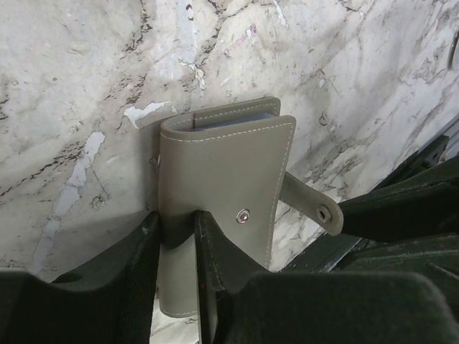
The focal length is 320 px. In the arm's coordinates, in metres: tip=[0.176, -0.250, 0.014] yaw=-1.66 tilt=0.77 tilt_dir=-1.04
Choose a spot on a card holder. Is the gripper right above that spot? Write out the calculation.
Card holder: at (222, 160)
Going straight down, the gripper lands at: (177, 218)
Gap right in the image ≈ 0.018 m
Gap up in the image ≈ 0.028 m
Image right, in the arm's axes = (cos(yaw), sin(yaw)) = (cos(-1.66), sin(-1.66)) = (-0.089, -0.996)
Image up, in the arm's axes = (-sin(yaw), cos(yaw)) = (0.996, -0.089)
Move = gap right × image right + gap up × image up = 0.018 × (-0.089, -0.996) + 0.028 × (0.996, -0.089) = (0.026, -0.020) m
New position = tip + move = (0.176, -0.250) + (0.026, -0.020) = (0.202, -0.270) m
Distance to move = √(0.026² + (-0.020)²) = 0.033 m
Lined up (within 0.02 m)? 0.033 ≥ 0.02, so no
